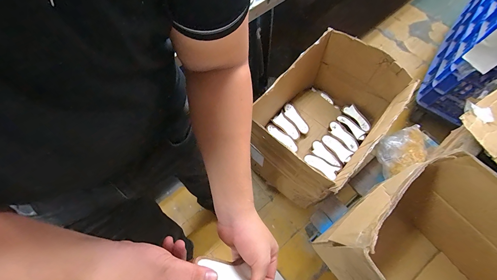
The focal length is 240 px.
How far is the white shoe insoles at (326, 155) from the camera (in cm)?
120.0
